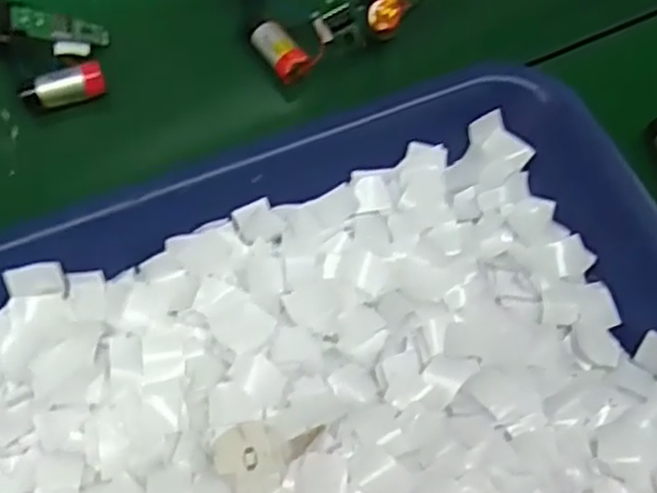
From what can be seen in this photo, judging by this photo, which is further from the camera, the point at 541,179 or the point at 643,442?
the point at 541,179

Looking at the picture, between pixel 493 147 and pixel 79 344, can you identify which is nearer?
pixel 79 344

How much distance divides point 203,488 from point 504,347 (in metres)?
0.125

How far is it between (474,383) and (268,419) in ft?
0.257

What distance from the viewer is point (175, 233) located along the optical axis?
0.994 feet

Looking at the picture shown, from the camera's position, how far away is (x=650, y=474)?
10.47 inches

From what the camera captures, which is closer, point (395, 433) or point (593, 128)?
point (395, 433)

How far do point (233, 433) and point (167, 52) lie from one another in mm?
199

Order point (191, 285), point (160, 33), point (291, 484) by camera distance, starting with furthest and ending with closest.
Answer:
point (160, 33) → point (191, 285) → point (291, 484)

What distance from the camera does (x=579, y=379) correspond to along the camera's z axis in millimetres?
286

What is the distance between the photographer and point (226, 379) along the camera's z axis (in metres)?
0.277

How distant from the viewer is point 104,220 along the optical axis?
293mm

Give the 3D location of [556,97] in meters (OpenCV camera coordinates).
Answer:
(0.096, -0.063, 0.312)

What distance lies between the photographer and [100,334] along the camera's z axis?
0.943 feet

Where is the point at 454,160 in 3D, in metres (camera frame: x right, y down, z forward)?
(0.057, -0.039, 0.334)

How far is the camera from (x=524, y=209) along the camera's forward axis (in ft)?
1.048

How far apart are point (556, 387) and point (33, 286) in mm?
207

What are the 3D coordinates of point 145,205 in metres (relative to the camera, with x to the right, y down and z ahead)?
(-0.072, -0.016, 0.295)

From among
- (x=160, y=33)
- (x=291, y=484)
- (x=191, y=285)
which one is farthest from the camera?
(x=160, y=33)

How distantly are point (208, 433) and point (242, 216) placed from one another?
0.089m

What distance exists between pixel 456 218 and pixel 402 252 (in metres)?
0.030

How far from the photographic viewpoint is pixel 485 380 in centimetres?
27.9

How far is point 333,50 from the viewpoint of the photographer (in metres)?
0.368
